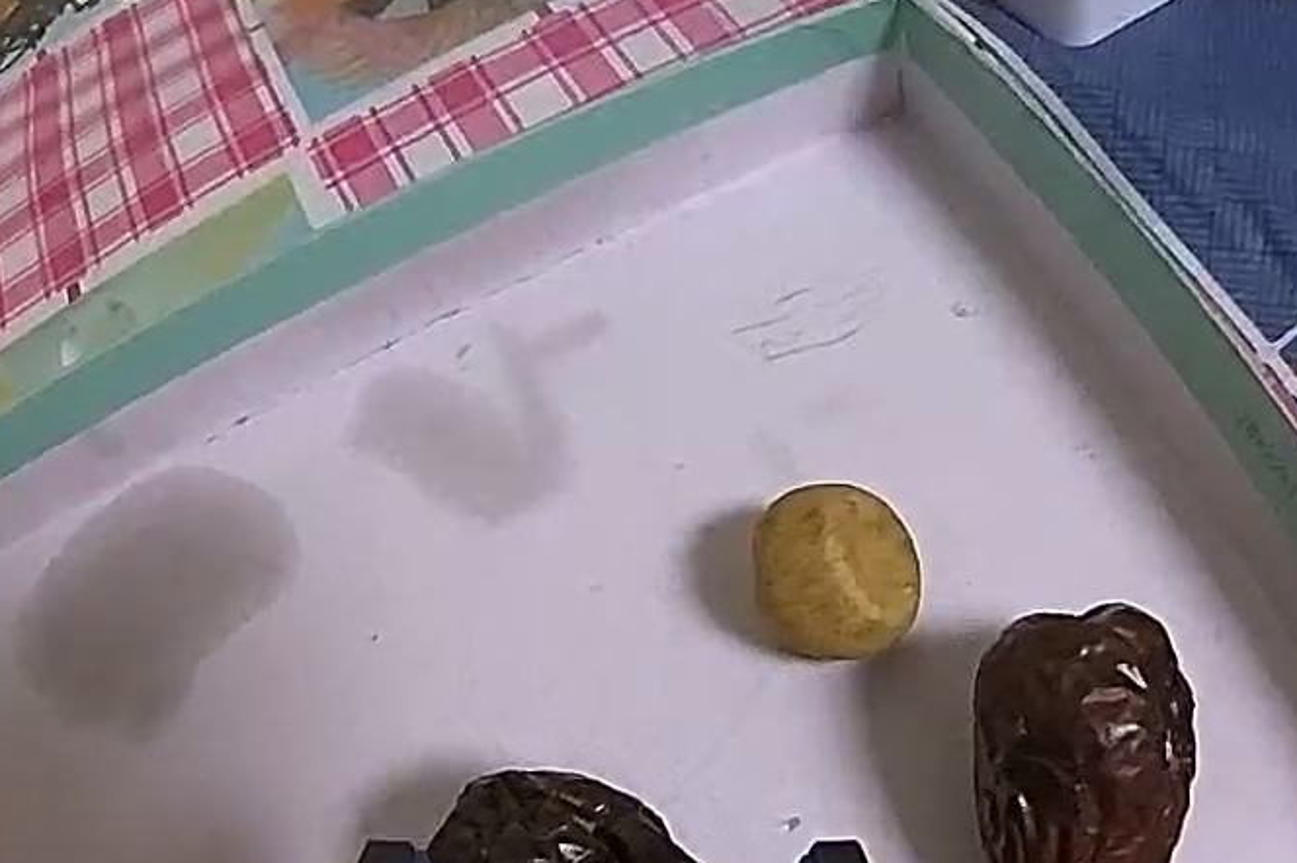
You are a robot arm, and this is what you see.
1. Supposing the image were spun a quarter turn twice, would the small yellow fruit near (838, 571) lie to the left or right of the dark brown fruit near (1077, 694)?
right
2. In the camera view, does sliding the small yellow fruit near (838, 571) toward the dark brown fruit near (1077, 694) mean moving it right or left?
right
